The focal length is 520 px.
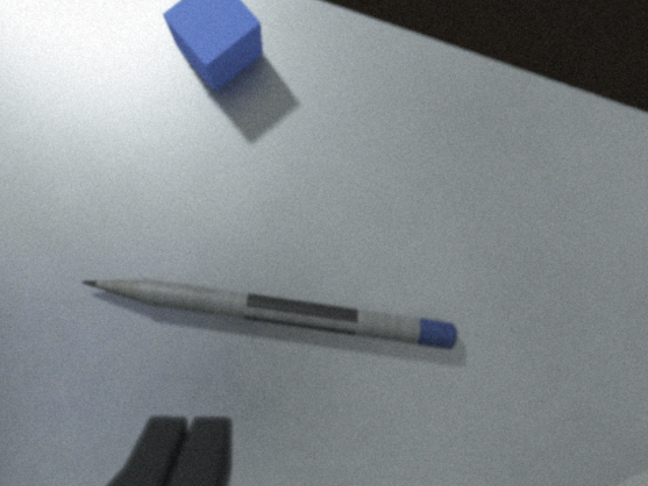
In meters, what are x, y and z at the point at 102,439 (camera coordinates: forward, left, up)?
(0.172, 0.074, -0.065)

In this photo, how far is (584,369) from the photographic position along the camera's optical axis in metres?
0.187

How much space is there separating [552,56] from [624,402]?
0.566 metres

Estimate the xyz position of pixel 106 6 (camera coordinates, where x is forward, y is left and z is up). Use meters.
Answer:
(0.184, 0.080, 0.087)

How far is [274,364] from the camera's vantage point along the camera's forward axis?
0.585ft

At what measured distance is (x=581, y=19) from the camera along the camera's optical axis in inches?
22.30

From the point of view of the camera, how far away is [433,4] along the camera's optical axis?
2.031 feet

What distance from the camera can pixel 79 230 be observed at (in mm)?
177

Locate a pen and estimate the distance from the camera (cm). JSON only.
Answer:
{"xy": [283, 311], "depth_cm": 17.1}

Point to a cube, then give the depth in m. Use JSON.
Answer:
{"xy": [215, 30], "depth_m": 0.163}

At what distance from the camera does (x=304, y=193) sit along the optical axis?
7.24 inches

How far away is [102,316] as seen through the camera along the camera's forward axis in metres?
0.175

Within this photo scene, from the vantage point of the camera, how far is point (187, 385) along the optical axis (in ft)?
0.576
